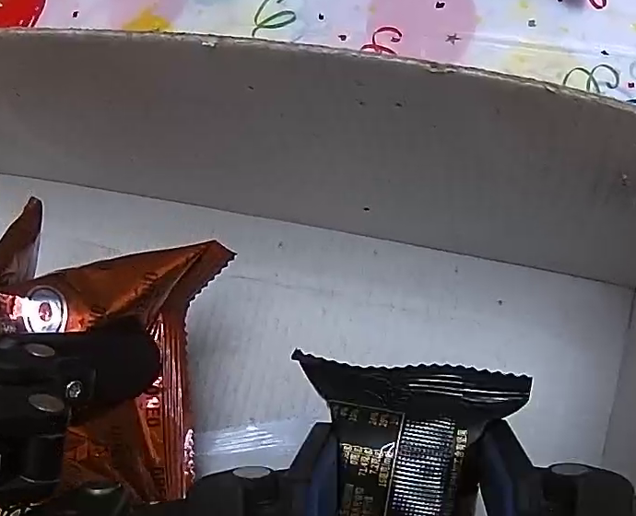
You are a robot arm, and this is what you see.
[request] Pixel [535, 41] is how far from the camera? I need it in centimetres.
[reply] about 25.5 centimetres
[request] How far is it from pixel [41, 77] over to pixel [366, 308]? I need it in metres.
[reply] about 0.133 metres
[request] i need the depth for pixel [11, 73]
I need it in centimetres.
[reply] about 19.2 centimetres
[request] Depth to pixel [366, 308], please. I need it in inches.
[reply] about 9.4 inches
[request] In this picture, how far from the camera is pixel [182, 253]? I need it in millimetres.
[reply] about 194 millimetres
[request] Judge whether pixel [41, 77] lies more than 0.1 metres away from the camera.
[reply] yes
